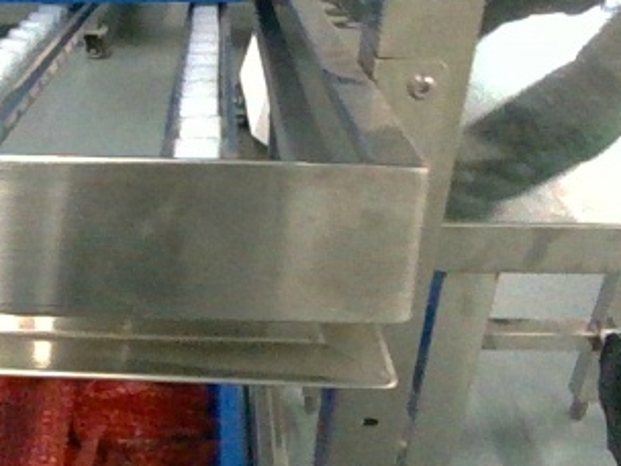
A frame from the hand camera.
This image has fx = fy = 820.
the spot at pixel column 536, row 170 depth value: 24.0 inches
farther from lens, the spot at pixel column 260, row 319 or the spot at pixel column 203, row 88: the spot at pixel column 203, row 88
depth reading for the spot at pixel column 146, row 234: 12.3 inches
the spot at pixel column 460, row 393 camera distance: 25.8 inches
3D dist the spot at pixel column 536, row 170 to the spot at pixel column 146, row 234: 14.7 inches
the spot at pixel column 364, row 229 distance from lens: 12.8 inches
